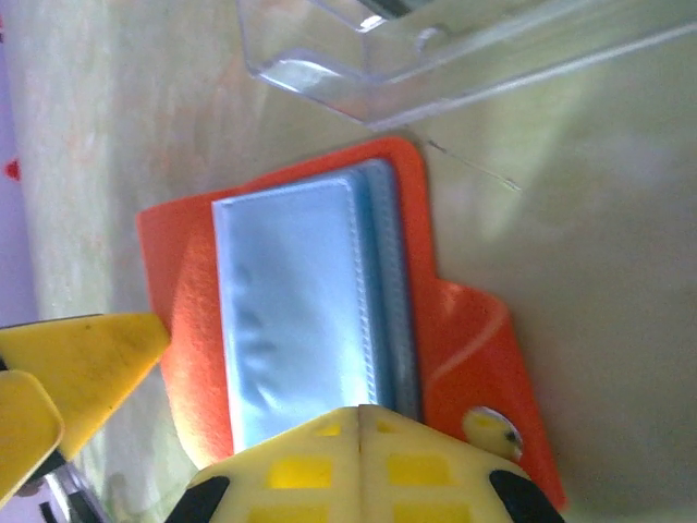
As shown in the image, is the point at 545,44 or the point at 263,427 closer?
the point at 545,44

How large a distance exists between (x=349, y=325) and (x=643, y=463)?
57 millimetres

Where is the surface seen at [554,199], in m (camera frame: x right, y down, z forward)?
(0.033, -0.010, 0.069)

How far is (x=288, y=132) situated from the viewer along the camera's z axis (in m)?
0.118

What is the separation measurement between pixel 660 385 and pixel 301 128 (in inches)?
3.74

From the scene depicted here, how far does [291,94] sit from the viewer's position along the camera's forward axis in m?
0.115

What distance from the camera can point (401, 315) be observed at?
8.8 centimetres

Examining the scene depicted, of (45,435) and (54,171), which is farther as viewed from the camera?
(54,171)

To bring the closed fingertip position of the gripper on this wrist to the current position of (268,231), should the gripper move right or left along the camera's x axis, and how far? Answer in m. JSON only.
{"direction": "left", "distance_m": 0.024}

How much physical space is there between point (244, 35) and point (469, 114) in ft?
0.264

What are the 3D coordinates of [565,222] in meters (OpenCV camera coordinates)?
(0.035, -0.006, 0.068)

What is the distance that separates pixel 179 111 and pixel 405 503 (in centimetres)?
16.0

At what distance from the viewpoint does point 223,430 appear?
152mm

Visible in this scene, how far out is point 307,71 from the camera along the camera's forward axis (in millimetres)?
109

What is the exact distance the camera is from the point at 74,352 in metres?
0.162

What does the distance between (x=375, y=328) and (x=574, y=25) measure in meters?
0.064

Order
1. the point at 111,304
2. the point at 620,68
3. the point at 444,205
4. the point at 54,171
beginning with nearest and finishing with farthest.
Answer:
the point at 620,68
the point at 444,205
the point at 111,304
the point at 54,171

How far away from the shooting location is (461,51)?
0.256 ft

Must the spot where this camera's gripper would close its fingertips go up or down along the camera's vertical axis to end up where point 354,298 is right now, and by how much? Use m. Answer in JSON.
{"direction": "up", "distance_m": 0.029}

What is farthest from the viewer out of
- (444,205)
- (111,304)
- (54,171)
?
(54,171)

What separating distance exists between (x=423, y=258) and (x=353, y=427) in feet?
0.117

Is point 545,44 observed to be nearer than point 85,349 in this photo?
Yes

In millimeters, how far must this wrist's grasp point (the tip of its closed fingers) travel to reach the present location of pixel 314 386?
18

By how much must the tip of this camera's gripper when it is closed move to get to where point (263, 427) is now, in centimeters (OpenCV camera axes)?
(-2.8, 1.2, 3.0)

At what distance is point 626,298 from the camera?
0.206ft

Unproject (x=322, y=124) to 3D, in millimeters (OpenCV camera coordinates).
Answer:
(-7, -35, 107)

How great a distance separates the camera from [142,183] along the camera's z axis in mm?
202
